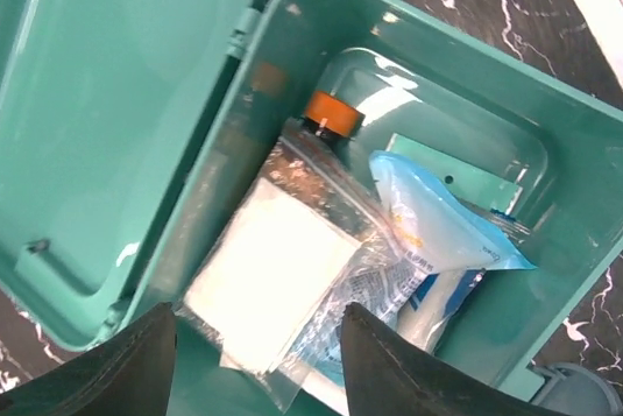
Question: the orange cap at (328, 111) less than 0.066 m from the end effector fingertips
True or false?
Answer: false

